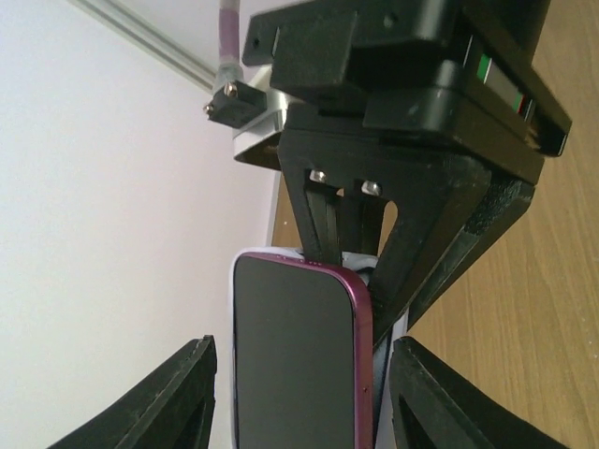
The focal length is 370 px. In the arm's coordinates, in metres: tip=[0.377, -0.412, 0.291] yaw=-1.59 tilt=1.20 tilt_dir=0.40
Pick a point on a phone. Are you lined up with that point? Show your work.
Phone: pixel (302, 312)
Where the gripper would land if it went straight down: (347, 369)
Error right in the image ≈ -0.012 m
Error up in the image ≈ 0.020 m
Image right, in the arm's axes = (cos(yaw), sin(yaw)) = (cos(-1.59), sin(-1.59)) = (-0.019, -1.000)
Image up, in the arm's axes = (-sin(yaw), cos(yaw)) = (1.000, -0.019)
Move = error right × image right + error up × image up = -0.012 × (-0.019, -1.000) + 0.020 × (1.000, -0.019) = (0.020, 0.012) m
New position = tip + move = (0.377, -0.412) + (0.020, 0.012) = (0.397, -0.400) m
Distance to move = √(0.020² + 0.012²) = 0.023 m
Lined up (within 0.02 m)? 0.023 ≥ 0.02, so no
